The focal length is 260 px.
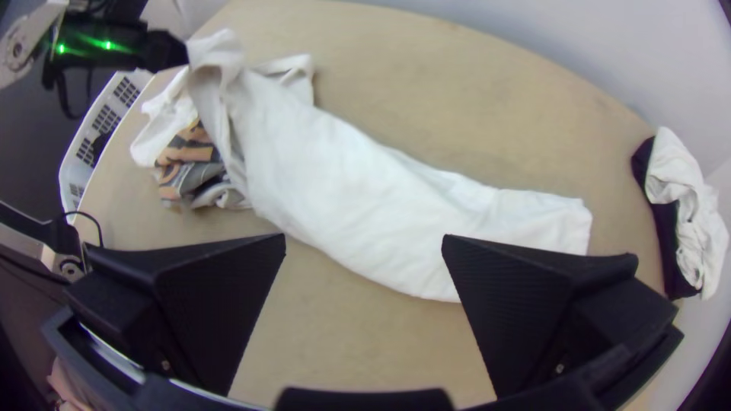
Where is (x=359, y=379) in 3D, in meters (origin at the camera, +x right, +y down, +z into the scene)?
(-0.006, 0.198, 0.196)

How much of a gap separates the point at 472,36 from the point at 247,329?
467mm

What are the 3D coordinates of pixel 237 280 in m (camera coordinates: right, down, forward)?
(-0.040, 0.033, 0.069)

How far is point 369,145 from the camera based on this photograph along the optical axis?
0.772 ft

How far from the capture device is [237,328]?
0.065 meters

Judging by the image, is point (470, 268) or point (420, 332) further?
point (420, 332)

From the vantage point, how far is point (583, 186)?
0.814ft

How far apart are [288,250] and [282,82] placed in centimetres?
22.2

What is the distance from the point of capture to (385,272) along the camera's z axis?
21.7cm

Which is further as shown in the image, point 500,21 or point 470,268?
point 500,21

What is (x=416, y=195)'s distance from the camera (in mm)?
220

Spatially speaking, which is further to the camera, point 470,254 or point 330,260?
point 330,260

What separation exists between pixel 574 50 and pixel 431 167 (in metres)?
0.386

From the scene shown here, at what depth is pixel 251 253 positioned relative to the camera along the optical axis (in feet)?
0.258

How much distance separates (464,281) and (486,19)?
473 mm

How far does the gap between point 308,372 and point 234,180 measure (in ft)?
0.698

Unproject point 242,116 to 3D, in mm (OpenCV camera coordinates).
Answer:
(-128, -60, 245)

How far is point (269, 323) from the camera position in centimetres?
22.6

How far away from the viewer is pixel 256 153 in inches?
9.45

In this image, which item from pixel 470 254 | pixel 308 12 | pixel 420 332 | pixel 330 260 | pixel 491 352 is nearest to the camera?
pixel 491 352

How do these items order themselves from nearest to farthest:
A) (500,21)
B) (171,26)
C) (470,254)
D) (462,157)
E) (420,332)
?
(470,254)
(420,332)
(462,157)
(500,21)
(171,26)

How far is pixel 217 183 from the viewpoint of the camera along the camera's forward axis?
0.890 ft
